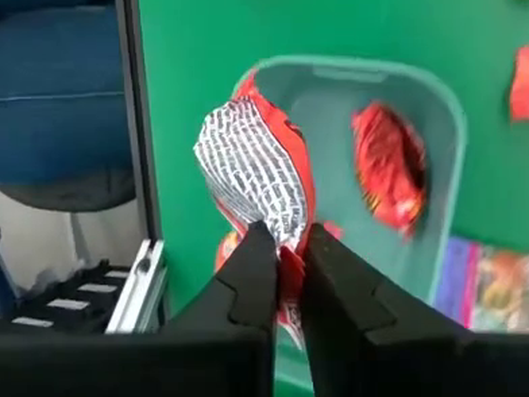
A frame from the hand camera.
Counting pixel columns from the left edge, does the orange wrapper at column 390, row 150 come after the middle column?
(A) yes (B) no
A
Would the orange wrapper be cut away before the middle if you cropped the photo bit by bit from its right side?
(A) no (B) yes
B
